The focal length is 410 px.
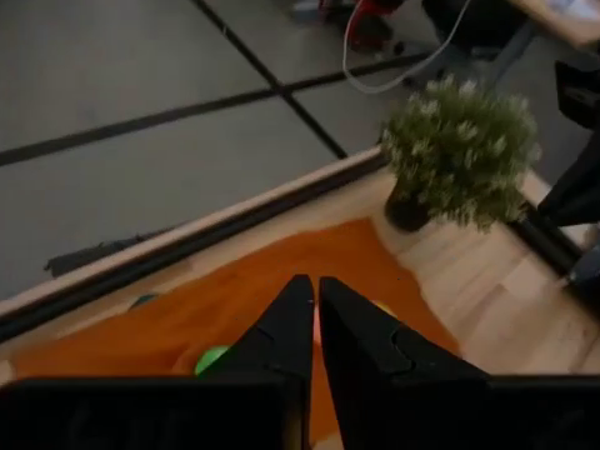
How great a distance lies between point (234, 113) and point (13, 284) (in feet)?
3.979

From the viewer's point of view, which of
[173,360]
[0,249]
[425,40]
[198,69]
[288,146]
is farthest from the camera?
[425,40]

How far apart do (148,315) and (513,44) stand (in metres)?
2.285

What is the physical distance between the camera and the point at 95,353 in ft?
1.214

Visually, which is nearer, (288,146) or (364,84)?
(288,146)

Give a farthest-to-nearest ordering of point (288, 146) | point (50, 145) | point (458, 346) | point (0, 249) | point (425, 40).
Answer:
point (425, 40), point (288, 146), point (50, 145), point (0, 249), point (458, 346)

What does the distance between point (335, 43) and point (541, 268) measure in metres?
2.473

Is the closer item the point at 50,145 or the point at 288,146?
the point at 50,145

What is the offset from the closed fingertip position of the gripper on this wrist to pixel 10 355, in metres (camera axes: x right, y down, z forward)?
(-0.270, 0.100, 0.244)

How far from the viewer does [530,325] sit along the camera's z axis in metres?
0.580

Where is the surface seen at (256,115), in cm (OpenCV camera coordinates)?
(-21.8, -54.5, 201.7)

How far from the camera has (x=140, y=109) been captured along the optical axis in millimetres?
1787

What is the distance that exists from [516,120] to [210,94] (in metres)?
1.766

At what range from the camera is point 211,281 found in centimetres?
45.6

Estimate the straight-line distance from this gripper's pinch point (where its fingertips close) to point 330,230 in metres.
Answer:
0.452

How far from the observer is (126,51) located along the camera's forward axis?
1997 mm

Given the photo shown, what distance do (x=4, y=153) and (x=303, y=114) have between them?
135.4 centimetres

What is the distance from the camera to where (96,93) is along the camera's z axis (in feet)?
5.794

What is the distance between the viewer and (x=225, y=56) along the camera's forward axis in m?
2.234

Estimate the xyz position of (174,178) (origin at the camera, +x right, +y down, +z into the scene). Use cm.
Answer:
(-50.9, -18.9, 161.3)

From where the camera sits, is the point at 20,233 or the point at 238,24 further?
the point at 238,24

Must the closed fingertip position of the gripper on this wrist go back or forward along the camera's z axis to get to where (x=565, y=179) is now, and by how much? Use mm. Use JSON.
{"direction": "forward", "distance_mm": 159}

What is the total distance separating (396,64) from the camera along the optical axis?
9.244ft

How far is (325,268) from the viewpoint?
1.697 ft

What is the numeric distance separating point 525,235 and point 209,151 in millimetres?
1370

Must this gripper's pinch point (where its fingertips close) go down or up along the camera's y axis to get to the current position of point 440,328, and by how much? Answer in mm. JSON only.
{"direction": "down", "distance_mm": 112}

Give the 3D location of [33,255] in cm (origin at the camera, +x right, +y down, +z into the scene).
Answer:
(-84.8, 9.7, 123.5)
